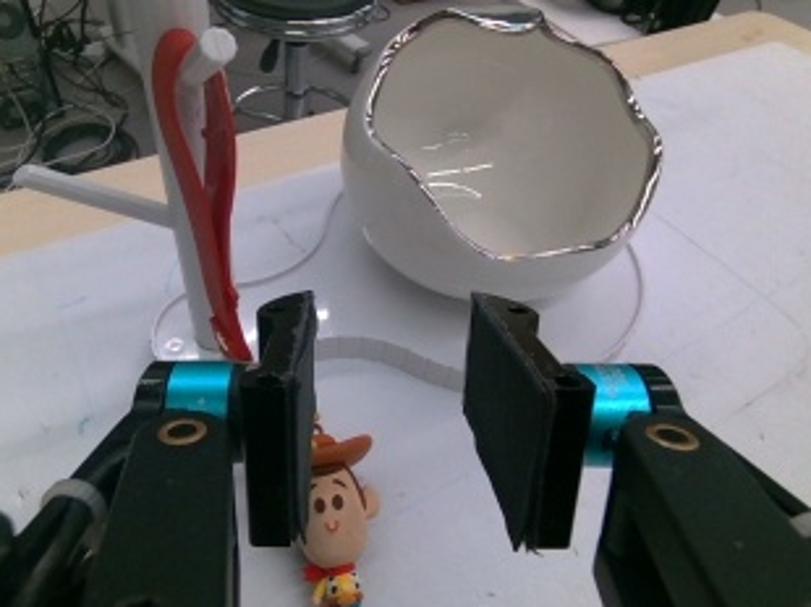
Question: To get to the bowl near (500, 142) in this view, which way must the brown hat slide, left or right?
Answer: Right

Question: Imagine the robot picked up the bowl near (500, 142) and placed it at the brown hat. Would it have moved the object closer to the camera or farther from the camera?
Answer: Closer

Question: Using the brown hat as the anchor, which vertical direction in the image is the bowl near (500, 142)? Answer up or down.
Answer: Up

